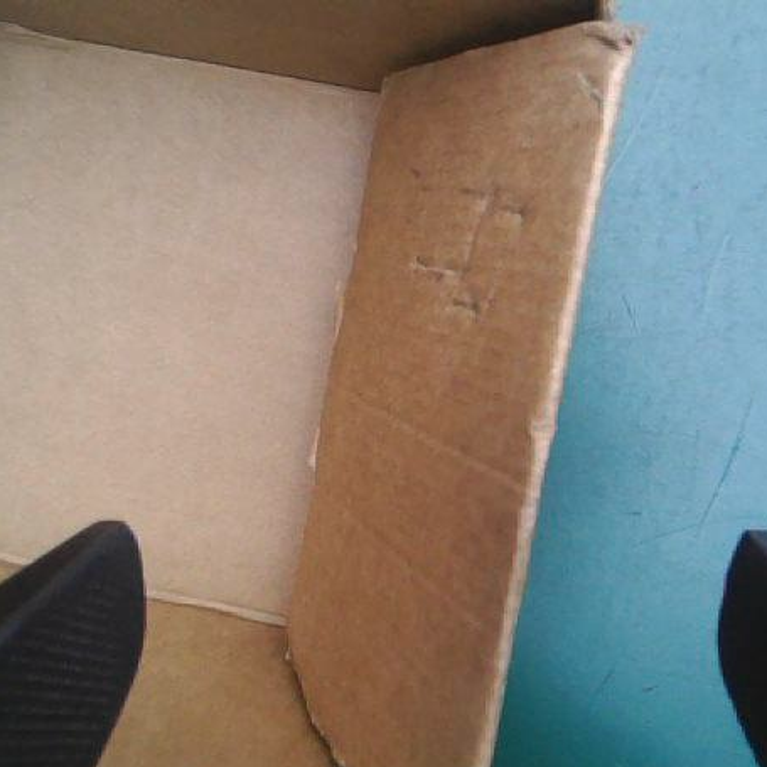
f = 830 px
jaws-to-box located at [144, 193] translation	Left by 94 mm, up by 29 mm, forward by 175 mm
